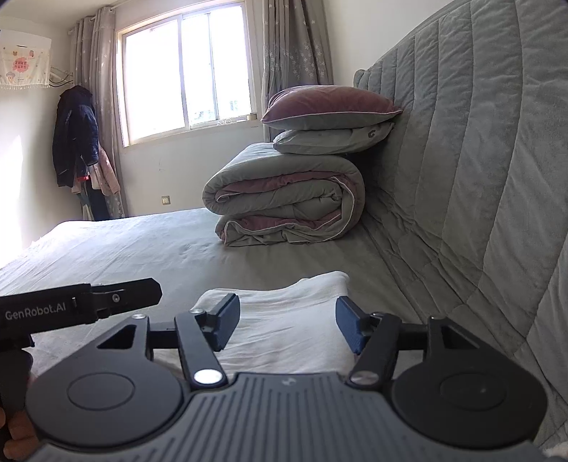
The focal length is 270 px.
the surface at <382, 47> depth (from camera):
114.0 centimetres
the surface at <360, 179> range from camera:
72.0 centimetres
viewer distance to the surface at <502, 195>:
27.3 centimetres
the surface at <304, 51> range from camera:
191.4 centimetres
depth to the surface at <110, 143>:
206.8 centimetres
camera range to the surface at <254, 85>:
219.4 centimetres
